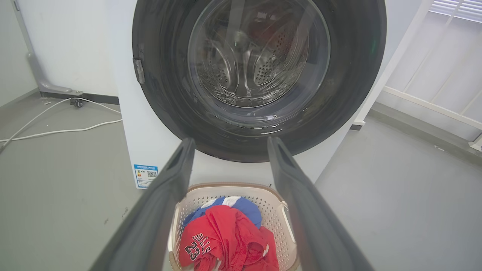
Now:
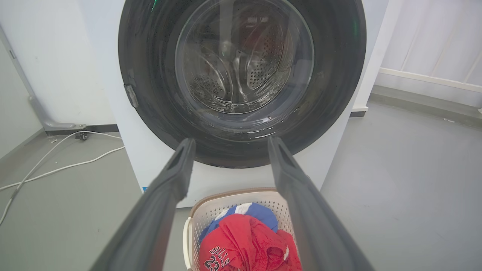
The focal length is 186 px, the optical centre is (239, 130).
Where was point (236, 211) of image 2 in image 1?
[224, 203]
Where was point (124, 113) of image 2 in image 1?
[128, 87]
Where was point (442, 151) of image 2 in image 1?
[428, 177]
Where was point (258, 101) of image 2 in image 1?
[263, 98]
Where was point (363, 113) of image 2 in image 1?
[360, 127]
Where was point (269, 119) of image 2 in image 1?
[274, 117]
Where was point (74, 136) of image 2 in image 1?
[69, 101]
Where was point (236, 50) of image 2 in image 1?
[249, 42]
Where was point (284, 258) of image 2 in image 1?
[263, 254]
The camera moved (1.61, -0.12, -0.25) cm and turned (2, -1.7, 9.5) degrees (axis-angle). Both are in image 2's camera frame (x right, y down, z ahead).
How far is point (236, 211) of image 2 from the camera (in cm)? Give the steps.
In image 1: (224, 203)
Lens distortion: small
Corrected for the turn = (224, 203) rotated by (-2, 1.7, -9.5) degrees = (242, 212)
Parallax in x = 242 − 236 = 6 px, too small to triangulate
Depth by eye ≈ 49.5 cm
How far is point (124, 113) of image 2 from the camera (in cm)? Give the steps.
In image 1: (128, 87)
Lens distortion: small
Corrected for the turn = (128, 87) rotated by (-2, 1.7, -9.5) degrees = (131, 112)
Parallax in x = 131 − 124 = 7 px, too small to triangulate
Depth by eye ≈ 41.8 cm
